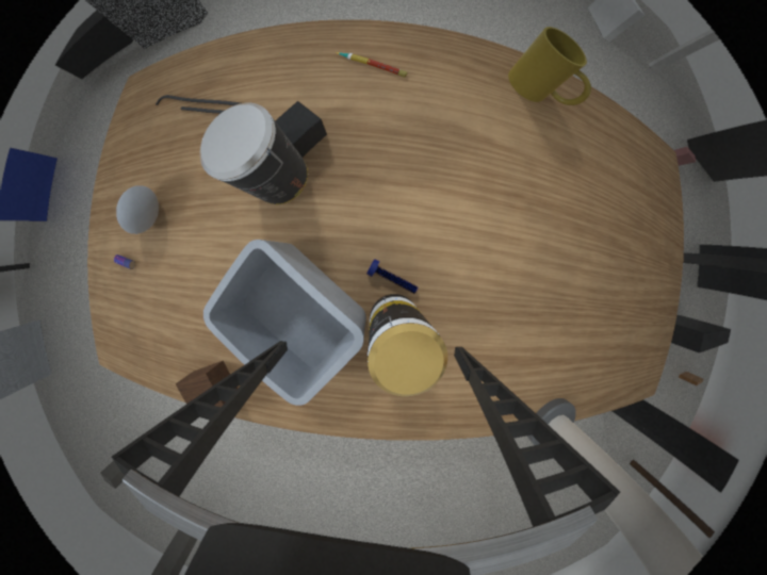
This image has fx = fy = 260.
1. Does the end effector need a leftward or rightward shift to align with the can at pixel 254,154?
Left.
2. Am I, at my fingertips, closer than 4.8 centimeters to the can at pixel 404,347?
Yes.
3. Work out how the tool tip must move in its own frame to touch the ball.
30.0 centimeters to the left, then 12.0 centimeters up, then 8.0 centimeters forward.
4. Q: lateral offset of the bolt from the end effector's fingertips.
1.5 centimeters to the right.
5. How far forward along the gripper's axis does the bin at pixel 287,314 sit relative to the gripper's fingertips?
Around 12.8 centimeters.
6. What lateral offset do the fingertips have to make up to be aligned with the block at pixel 302,128?
7.7 centimeters to the left.
